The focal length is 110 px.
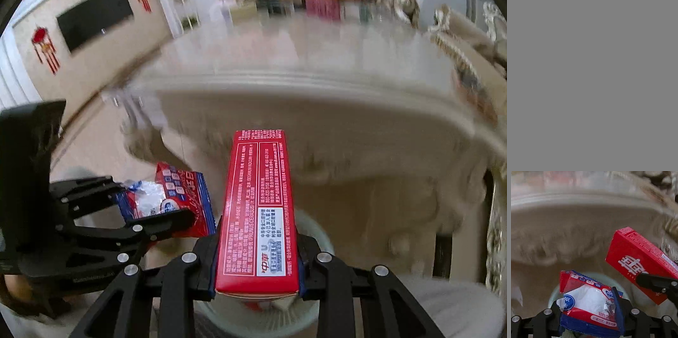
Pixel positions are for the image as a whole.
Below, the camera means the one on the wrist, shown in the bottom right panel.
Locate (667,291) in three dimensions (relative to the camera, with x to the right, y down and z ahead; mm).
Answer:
(65, 31, 77)

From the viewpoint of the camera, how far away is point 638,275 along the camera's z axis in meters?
0.115

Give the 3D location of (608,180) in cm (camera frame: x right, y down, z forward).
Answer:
(4.3, -23.1, 28.1)

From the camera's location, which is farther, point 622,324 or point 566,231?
point 566,231

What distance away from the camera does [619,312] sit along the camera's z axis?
67 millimetres

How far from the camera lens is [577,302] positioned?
7.5cm

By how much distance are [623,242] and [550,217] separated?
0.134m

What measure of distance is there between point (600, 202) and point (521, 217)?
0.133m

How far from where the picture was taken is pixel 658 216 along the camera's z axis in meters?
0.320

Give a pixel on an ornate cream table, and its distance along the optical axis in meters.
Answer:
(559, 198), 0.141 meters

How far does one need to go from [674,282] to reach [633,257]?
0.055 meters

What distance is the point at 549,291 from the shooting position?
496 mm

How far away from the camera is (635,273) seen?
0.122 metres

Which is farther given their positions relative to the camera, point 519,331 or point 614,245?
point 614,245

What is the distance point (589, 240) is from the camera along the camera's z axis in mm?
287

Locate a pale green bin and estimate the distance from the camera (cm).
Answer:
(553, 297), 27.6 cm

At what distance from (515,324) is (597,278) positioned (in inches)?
12.40

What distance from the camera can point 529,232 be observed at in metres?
0.188

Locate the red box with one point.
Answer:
(641, 263)

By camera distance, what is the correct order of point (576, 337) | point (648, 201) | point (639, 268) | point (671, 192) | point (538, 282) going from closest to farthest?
point (639, 268)
point (648, 201)
point (576, 337)
point (538, 282)
point (671, 192)
